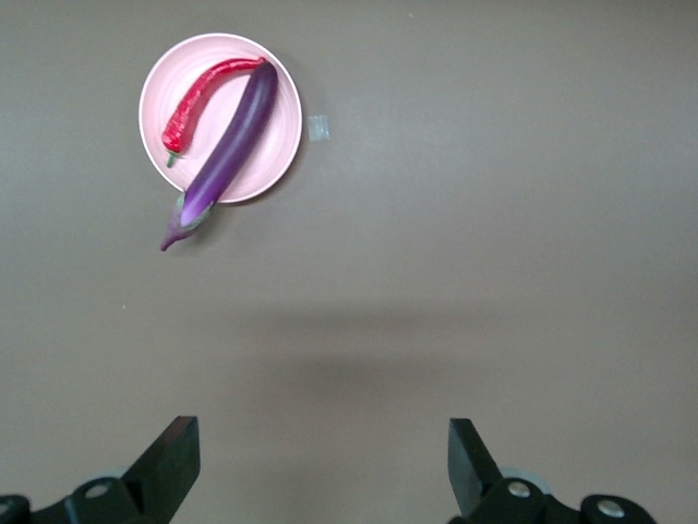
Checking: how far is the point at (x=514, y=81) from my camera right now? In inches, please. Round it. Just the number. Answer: 20
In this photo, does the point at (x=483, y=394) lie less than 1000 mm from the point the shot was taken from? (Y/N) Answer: Y
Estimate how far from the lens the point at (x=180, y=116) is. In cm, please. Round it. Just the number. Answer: 51
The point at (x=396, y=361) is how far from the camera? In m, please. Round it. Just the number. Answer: 0.56
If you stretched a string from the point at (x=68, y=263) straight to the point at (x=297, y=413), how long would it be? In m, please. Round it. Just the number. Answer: 0.37
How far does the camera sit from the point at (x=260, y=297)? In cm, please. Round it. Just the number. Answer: 56
